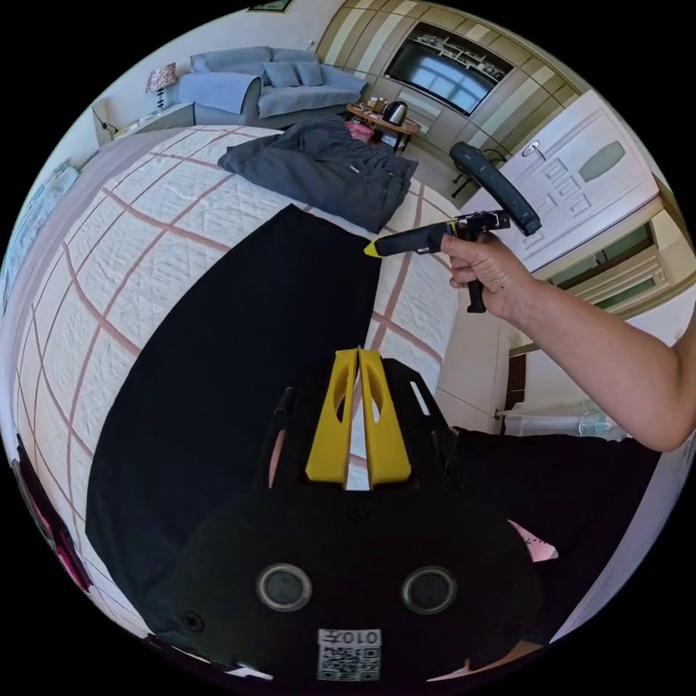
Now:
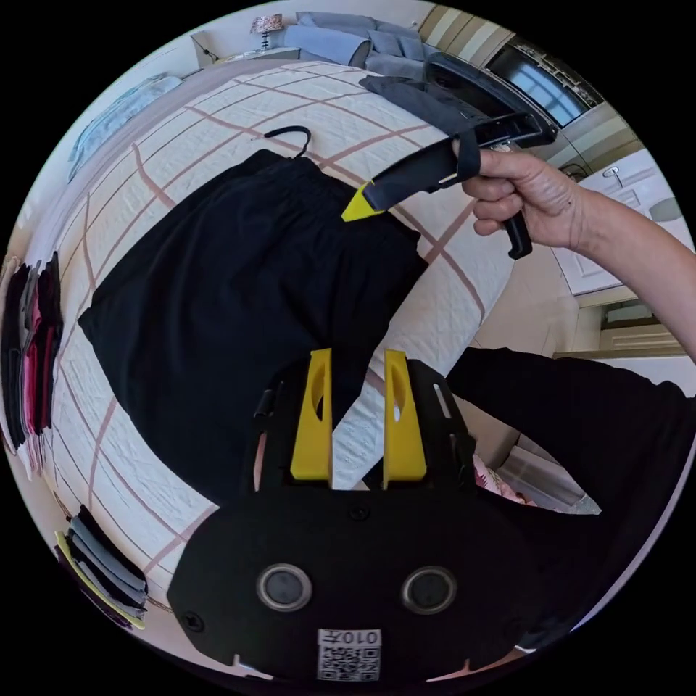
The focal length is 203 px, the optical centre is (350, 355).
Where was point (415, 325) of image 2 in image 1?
hidden
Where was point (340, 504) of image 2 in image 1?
on the gripper
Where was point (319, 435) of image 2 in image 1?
moved
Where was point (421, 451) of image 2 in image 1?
on the gripper
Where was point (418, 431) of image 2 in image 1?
on the gripper
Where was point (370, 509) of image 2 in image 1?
on the gripper
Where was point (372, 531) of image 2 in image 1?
on the gripper
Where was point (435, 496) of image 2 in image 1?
on the gripper
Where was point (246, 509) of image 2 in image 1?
on the gripper
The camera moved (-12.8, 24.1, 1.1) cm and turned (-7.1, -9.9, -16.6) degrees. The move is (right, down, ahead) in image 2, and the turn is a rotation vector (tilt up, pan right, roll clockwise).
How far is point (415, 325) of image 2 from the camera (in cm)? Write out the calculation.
Match in image 1: hidden, so can't triangulate
Depth by eye: about 23.7 cm
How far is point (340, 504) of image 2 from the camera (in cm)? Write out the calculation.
Match in image 1: it moves with the camera, so can't triangulate
Depth by eye: about 4.8 cm
